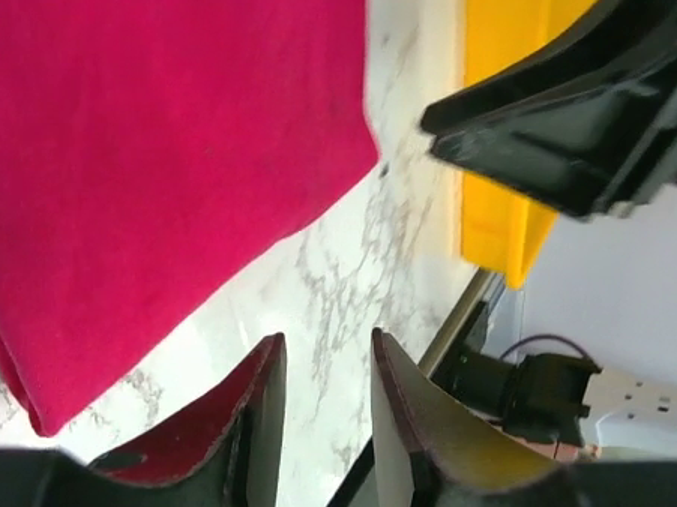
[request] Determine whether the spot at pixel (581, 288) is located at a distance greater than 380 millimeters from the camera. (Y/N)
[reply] Y
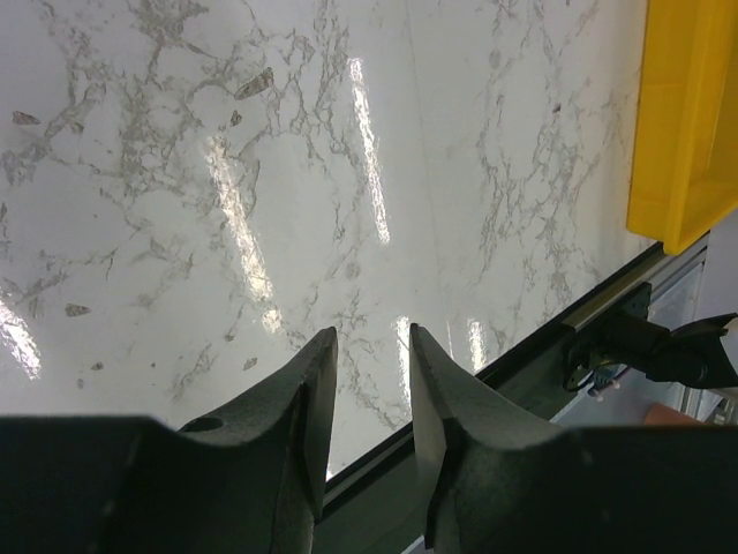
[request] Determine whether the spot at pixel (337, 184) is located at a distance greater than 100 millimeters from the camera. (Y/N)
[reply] Y
